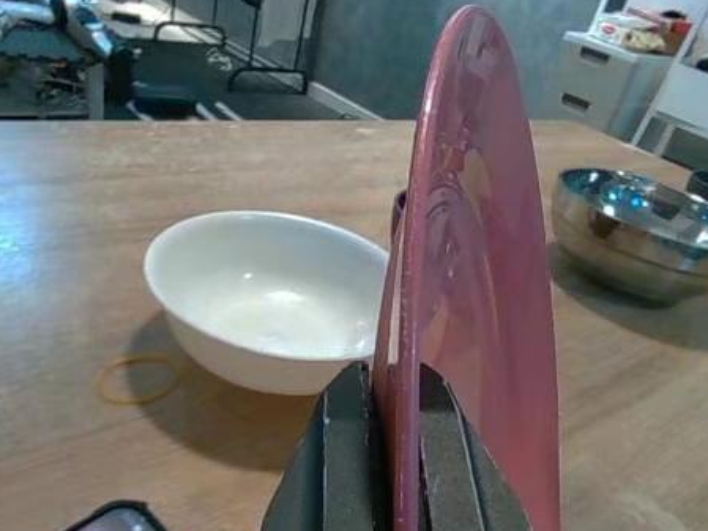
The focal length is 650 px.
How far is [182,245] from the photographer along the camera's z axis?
1.221 feet

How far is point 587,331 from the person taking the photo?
0.465 m

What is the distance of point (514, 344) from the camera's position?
197mm

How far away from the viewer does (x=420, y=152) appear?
96 millimetres

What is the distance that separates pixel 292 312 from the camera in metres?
0.385

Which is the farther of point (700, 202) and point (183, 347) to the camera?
point (700, 202)

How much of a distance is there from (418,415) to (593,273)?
49.1 centimetres

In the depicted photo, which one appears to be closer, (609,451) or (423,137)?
(423,137)

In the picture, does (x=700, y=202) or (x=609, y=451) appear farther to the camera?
(x=700, y=202)

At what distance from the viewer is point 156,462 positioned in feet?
0.892

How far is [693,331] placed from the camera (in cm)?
50.8

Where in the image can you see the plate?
(467, 311)

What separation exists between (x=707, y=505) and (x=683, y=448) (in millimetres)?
43

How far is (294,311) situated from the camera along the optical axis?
38.6 cm

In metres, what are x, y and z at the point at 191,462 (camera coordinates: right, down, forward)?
(-0.072, 0.087, 0.277)

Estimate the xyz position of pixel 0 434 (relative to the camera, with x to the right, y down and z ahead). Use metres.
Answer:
(-0.153, 0.073, 0.265)

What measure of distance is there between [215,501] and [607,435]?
8.92 inches

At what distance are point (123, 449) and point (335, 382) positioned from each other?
21.9 centimetres
